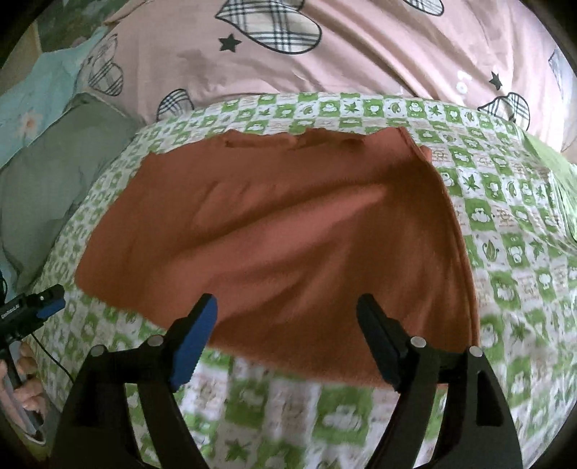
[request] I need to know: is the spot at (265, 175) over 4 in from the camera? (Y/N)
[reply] Y
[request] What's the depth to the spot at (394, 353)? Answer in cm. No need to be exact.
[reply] About 7 cm from the camera.
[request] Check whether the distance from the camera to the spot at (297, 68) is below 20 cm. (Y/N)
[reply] N
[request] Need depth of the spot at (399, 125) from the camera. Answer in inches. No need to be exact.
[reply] Depth: 11 in.
